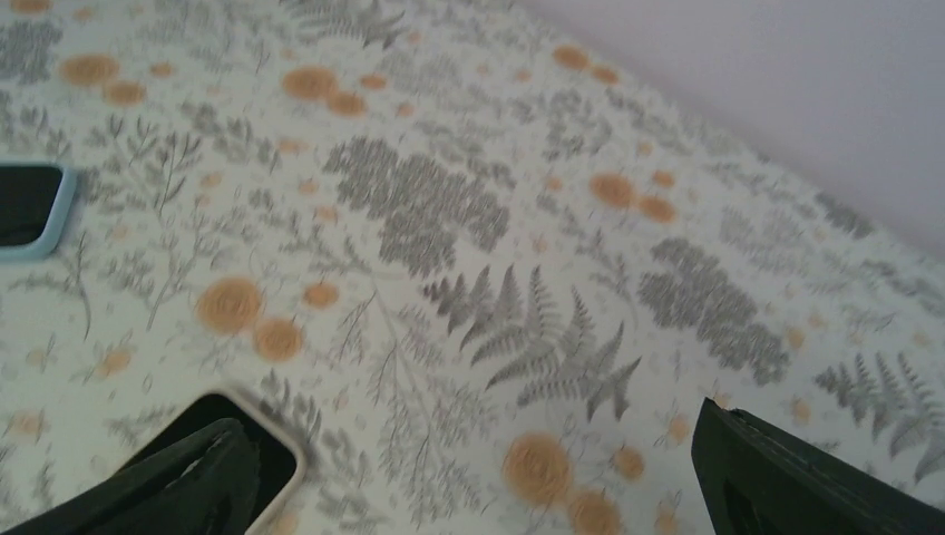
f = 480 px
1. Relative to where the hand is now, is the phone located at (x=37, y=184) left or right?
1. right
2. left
2.
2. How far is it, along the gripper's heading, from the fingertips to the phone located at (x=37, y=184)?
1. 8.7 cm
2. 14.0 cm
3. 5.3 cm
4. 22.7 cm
4.
